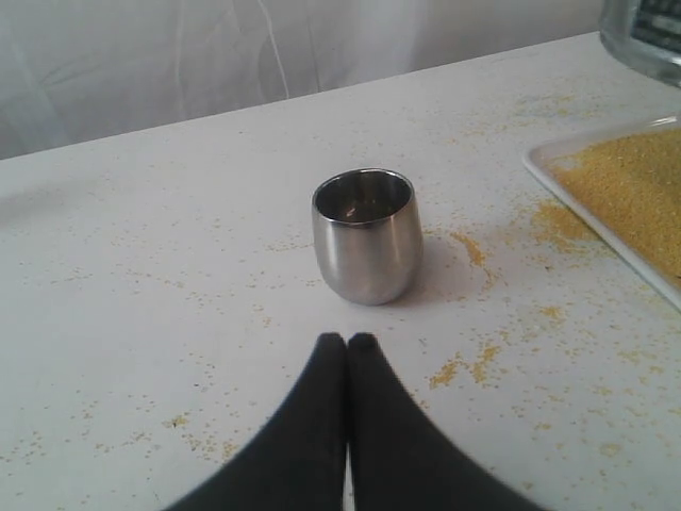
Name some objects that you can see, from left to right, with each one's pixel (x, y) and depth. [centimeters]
1. stainless steel cup: [367, 229]; 30.6 cm
2. white tray: [537, 160]; 48.1 cm

